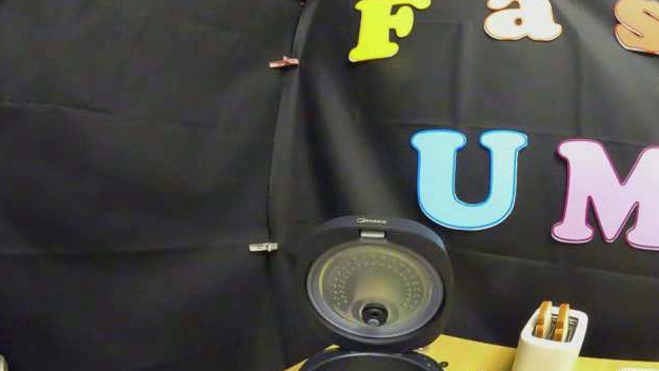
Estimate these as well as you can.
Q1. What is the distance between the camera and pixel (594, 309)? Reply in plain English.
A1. About 61.4 cm.

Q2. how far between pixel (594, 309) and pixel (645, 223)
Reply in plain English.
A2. approx 29.8 cm

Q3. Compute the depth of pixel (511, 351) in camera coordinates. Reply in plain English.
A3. Its depth is about 67.6 cm.

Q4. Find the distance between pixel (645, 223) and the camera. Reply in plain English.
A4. Depth: 56.1 cm.

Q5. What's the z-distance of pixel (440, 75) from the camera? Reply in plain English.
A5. 95.6 cm, roughly.

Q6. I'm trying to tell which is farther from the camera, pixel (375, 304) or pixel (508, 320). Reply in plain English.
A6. Probably pixel (508, 320).

